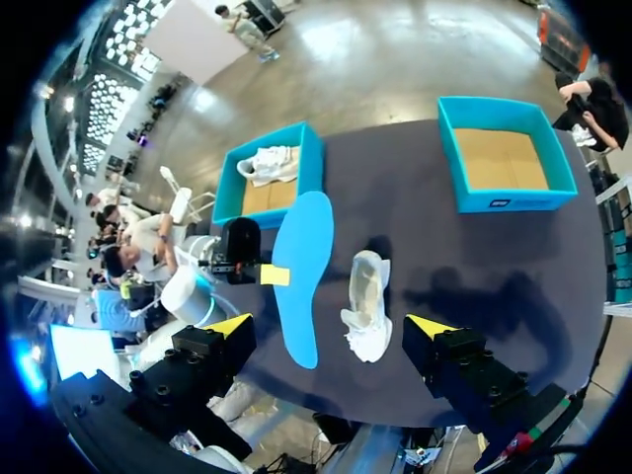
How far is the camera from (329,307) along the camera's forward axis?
586mm

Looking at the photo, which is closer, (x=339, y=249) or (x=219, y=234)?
(x=339, y=249)

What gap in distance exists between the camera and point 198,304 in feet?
1.219

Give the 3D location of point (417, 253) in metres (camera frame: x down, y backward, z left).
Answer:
(0.028, -0.514, -0.230)

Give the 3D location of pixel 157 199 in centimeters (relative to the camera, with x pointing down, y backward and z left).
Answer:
(-89.1, -315.4, 358.4)

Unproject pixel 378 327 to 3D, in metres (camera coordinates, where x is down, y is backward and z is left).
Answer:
(0.198, -0.451, -0.114)

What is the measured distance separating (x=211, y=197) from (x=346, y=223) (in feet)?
7.601

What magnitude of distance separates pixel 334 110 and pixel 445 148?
1.599m

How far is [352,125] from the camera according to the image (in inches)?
63.12

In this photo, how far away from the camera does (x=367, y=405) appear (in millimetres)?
479

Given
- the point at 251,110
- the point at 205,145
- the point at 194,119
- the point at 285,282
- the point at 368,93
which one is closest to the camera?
the point at 285,282

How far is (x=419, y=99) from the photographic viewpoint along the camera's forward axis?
139.2cm

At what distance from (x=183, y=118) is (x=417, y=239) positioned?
19.325ft

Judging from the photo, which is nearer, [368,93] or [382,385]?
[382,385]

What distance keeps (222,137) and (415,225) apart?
2.988 metres

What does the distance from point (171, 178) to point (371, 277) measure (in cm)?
212.2

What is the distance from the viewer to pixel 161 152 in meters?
3.766

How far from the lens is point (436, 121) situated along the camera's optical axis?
53.7cm

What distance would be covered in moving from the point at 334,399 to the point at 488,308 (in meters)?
0.528

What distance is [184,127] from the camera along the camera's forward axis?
3.340m

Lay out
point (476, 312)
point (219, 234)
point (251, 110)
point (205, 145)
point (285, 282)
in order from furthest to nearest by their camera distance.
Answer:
point (205, 145), point (251, 110), point (219, 234), point (476, 312), point (285, 282)

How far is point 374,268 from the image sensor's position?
47.0cm

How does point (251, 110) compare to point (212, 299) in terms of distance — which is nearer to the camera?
point (212, 299)
